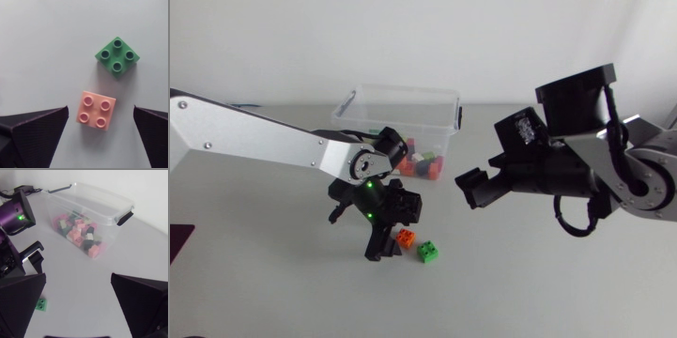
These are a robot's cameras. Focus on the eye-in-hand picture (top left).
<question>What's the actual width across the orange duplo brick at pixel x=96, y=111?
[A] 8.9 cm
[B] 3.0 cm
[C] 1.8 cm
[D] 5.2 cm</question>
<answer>B</answer>
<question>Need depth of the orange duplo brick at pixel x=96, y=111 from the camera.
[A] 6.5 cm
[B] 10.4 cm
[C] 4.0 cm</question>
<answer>B</answer>
